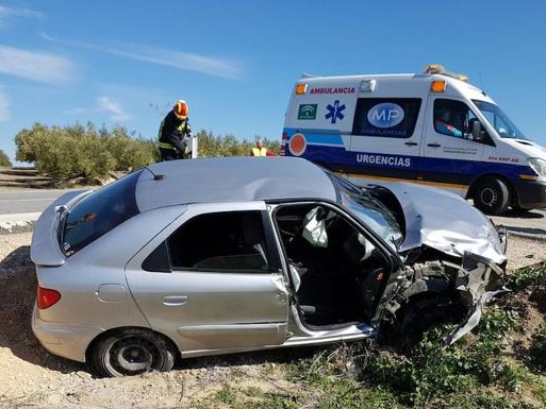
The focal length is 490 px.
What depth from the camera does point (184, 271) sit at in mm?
3279

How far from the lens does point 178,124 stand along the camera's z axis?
8887 mm

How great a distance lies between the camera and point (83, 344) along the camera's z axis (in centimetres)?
335

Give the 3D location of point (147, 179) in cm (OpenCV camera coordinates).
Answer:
(-100, -20, 390)

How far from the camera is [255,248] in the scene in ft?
11.1

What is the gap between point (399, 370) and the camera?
3.29 metres

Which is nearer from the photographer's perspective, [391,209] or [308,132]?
[391,209]

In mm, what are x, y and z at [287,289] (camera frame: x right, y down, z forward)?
(103, 585, 3334)

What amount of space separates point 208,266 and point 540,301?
286 centimetres

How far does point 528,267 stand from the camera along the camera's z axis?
480cm

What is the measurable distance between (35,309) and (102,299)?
21.6 inches

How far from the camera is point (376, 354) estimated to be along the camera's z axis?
3.56 m

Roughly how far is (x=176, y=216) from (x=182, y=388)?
46.6 inches

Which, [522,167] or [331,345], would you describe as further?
[522,167]

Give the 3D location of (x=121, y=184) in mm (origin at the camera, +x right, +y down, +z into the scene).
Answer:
(-1243, -167, 4036)

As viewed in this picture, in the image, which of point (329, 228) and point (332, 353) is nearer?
point (332, 353)

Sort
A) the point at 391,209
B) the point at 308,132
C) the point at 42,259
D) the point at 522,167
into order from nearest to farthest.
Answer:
the point at 42,259
the point at 391,209
the point at 522,167
the point at 308,132

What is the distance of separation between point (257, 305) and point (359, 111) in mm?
7303

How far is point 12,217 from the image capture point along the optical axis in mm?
6242

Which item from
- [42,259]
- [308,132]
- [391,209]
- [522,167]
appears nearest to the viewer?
[42,259]

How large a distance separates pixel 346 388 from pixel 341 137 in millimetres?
7374

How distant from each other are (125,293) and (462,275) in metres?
2.35

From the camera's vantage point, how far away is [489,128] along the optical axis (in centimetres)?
869
